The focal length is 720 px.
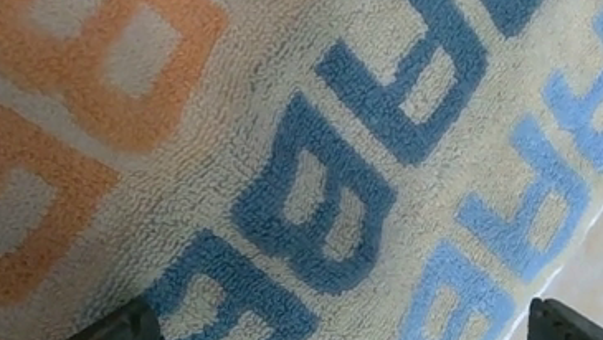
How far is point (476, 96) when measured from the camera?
0.609 ft

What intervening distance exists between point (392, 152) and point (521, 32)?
4.9 cm

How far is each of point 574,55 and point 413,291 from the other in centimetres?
8.1

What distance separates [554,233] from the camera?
220mm

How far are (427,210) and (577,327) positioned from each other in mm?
71

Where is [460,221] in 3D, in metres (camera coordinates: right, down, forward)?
(0.044, 0.015, 0.196)

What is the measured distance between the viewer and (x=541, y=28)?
0.191 meters

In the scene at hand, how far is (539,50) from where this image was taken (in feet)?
0.633

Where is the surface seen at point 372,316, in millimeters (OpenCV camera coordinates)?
(19, 39, 189)

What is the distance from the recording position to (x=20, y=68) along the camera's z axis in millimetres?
129

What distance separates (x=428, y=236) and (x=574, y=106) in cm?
6.0

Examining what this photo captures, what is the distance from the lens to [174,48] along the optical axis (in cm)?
14.2

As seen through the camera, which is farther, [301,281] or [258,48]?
[301,281]

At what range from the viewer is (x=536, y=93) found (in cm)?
19.7

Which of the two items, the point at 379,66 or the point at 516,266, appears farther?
the point at 516,266

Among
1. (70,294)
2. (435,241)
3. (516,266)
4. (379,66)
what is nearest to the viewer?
(70,294)

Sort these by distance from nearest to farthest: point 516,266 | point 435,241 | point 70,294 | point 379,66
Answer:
point 70,294 → point 379,66 → point 435,241 → point 516,266

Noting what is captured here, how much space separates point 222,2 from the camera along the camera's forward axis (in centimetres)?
14.4

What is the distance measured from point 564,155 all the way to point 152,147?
0.417 ft

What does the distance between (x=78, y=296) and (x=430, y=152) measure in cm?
9.2

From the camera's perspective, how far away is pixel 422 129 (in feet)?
0.588

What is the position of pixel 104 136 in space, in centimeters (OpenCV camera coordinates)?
(-3.7, -0.6, 13.9)

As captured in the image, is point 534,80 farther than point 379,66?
Yes
